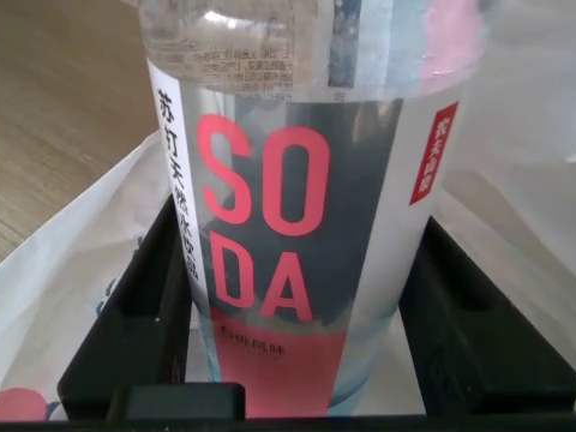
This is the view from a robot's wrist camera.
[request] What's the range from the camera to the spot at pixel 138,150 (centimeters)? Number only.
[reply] 26.2
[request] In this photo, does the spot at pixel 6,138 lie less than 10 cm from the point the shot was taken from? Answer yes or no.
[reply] no
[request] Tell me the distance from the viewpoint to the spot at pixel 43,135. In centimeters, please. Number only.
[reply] 25.7
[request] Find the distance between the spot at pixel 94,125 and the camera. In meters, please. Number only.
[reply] 0.271
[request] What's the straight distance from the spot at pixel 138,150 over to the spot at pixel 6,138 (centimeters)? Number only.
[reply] 9.1
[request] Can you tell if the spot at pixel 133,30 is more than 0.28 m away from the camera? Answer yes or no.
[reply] yes
